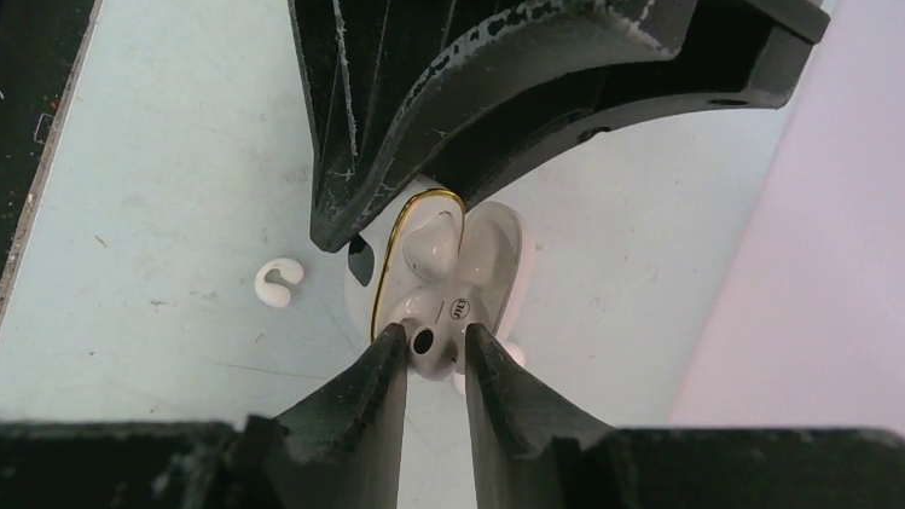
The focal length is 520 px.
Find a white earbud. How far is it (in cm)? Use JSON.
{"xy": [272, 293], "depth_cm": 27.8}
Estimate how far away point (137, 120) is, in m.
0.23
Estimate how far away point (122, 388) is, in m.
0.26
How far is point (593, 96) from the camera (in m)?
0.12
